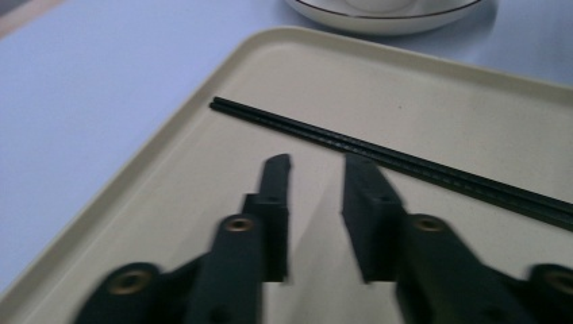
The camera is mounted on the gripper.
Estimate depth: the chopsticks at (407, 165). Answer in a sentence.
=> Relative to the camera, the chopsticks at (407, 165) sits at a depth of 153 millimetres.
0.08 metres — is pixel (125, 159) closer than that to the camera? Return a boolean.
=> False
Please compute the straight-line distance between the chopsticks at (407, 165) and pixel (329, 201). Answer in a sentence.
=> The Euclidean distance from the chopsticks at (407, 165) to pixel (329, 201) measures 46 millimetres.
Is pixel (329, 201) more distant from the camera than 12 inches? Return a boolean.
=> False
